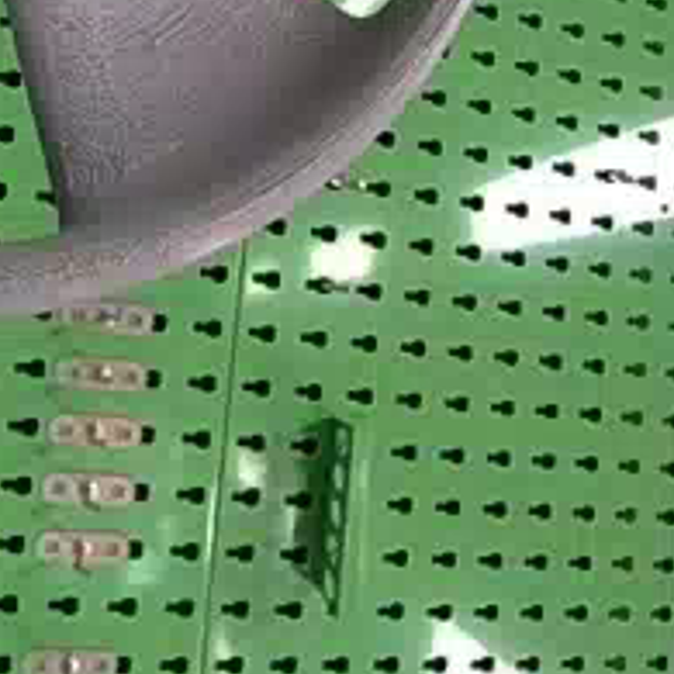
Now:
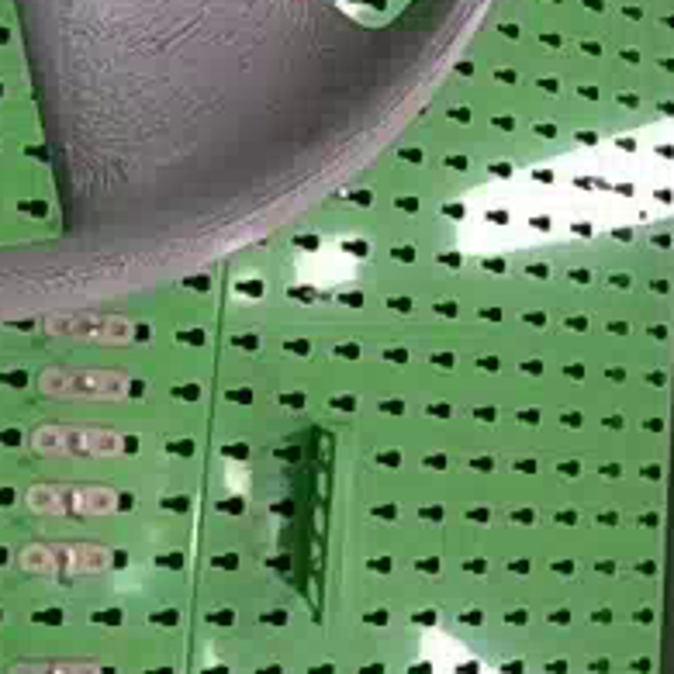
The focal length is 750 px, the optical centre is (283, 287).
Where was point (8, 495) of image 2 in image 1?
[25, 484]
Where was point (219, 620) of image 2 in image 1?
[234, 611]
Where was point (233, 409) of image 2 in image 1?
[250, 401]
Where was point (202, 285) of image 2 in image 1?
[220, 275]
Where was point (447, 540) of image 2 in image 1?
[464, 535]
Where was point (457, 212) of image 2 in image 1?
[477, 204]
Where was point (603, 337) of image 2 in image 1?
[623, 331]
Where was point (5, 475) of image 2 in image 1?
[22, 464]
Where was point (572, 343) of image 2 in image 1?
[591, 338]
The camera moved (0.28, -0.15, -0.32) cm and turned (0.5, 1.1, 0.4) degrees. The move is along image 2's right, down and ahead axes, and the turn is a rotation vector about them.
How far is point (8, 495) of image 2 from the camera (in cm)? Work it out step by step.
Same point in image 1: (25, 484)
Lens distortion: small
Without the rotation = (25, 484) rotated by (-0.5, -1.1, -0.4) degrees = (10, 494)
Shift in x = 10 - 8 = 2 px, too small to triangulate
Depth by eye ≈ 64.7 cm
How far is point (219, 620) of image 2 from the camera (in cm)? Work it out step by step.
Same point in image 1: (234, 611)
Lens distortion: small
Without the rotation = (234, 611) rotated by (-0.5, -1.1, -0.4) degrees = (222, 620)
Shift in x = 222 - 219 = 3 px, too small to triangulate
Depth by eye ≈ 67.5 cm
